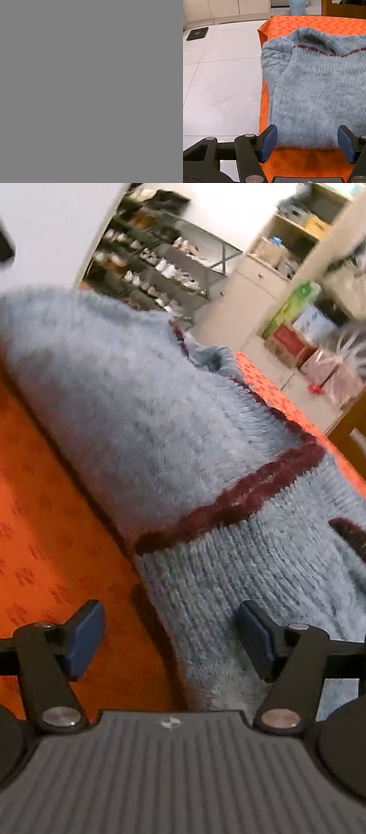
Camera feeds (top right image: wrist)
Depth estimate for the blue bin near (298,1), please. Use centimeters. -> Roughly 209.0 cm.
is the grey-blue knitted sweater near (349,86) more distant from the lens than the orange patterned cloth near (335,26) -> no
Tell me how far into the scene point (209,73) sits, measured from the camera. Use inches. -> 61.6 in or so.
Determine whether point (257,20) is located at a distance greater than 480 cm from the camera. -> no
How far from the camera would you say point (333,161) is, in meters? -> About 0.231 m.
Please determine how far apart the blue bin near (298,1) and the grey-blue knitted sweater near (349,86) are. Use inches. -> Somewhere around 85.6 in.
